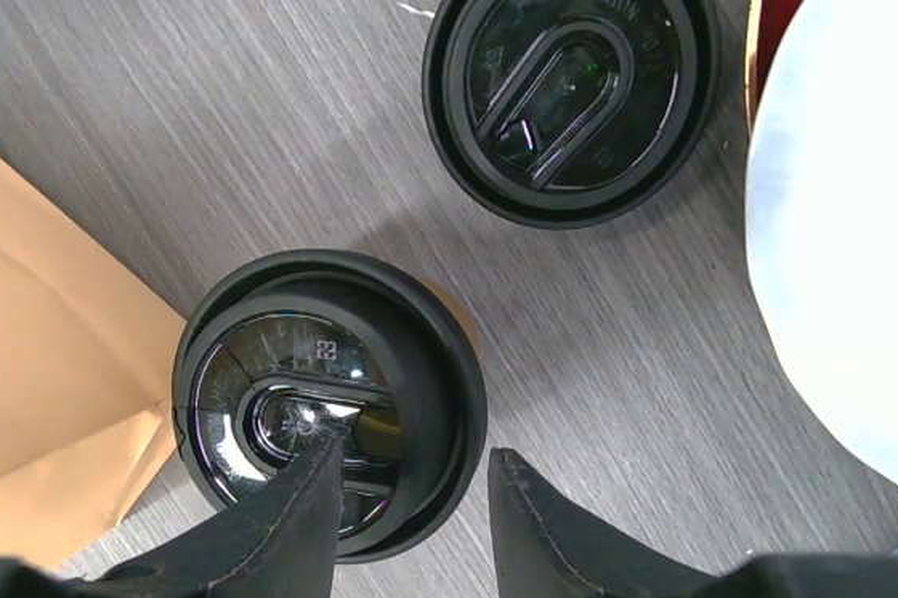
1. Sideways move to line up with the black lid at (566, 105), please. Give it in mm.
For the black lid at (566, 105): 44 mm right.
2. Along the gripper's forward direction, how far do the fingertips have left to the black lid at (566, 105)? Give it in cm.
Close to 9.8 cm.
